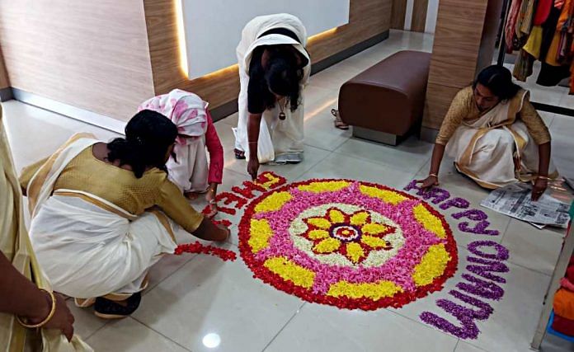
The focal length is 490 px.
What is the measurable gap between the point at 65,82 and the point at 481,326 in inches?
129

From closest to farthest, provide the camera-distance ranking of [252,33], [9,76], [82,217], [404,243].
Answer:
[82,217], [404,243], [252,33], [9,76]

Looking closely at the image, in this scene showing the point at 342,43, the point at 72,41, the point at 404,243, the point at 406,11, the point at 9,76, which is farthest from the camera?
the point at 406,11

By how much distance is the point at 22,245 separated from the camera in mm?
918

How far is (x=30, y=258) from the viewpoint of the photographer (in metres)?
0.95

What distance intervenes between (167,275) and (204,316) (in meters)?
0.31

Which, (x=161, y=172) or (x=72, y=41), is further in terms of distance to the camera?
(x=72, y=41)

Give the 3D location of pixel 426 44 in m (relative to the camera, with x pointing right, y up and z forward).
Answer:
(1.67, 1.57, 5.84)

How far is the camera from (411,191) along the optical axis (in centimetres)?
282

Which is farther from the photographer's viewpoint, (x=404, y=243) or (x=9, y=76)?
(x=9, y=76)

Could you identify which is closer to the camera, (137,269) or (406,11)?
(137,269)

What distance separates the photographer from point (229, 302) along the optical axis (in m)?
2.01

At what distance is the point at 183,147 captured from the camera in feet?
8.36

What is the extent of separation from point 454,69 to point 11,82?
11.6ft

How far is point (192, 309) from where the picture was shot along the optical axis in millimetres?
1979

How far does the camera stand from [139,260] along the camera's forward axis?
1873mm

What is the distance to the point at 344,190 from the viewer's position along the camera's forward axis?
9.16 feet

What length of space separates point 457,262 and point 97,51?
2.65 m

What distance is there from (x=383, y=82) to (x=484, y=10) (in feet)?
2.37

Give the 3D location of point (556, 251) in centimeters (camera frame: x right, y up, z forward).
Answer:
(128, -36, 232)

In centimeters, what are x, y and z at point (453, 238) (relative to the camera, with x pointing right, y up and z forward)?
(81, -31, 240)

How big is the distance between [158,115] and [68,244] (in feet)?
1.85

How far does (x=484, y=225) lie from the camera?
2.50m
